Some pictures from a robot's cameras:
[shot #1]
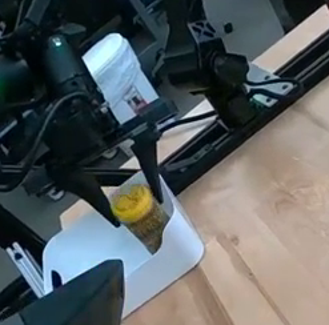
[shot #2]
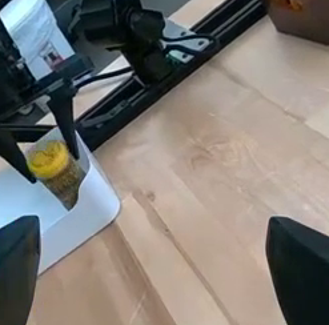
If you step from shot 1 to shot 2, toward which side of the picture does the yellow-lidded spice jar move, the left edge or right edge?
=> left edge
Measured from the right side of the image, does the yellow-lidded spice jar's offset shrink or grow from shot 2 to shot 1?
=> shrink
